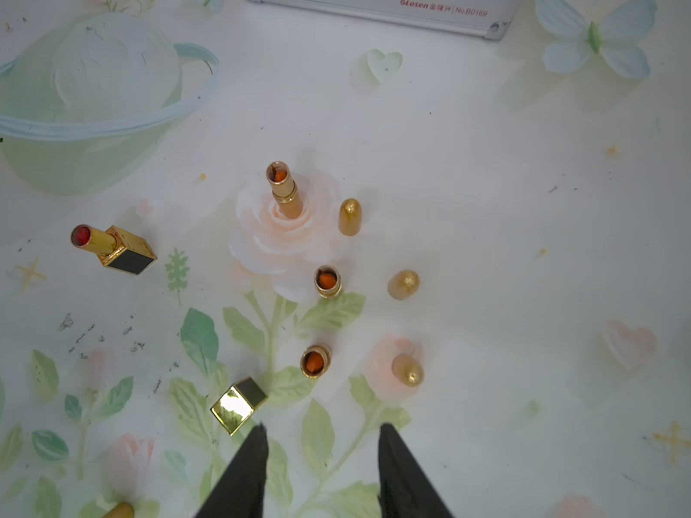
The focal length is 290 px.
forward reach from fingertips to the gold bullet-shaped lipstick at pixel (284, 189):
15 cm
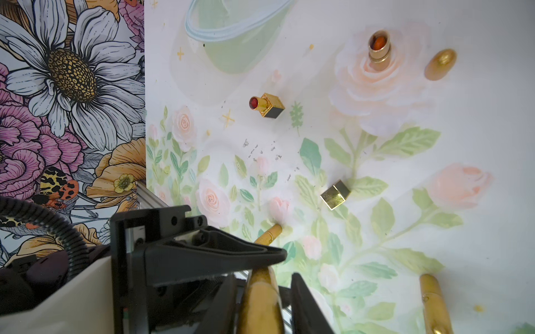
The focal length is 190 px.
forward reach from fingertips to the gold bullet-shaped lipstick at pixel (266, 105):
21 cm
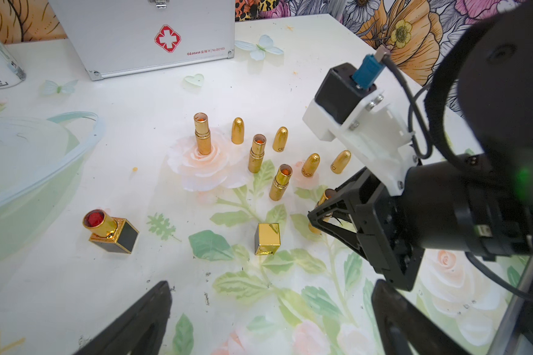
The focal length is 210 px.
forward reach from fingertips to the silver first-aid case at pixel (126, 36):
31 cm
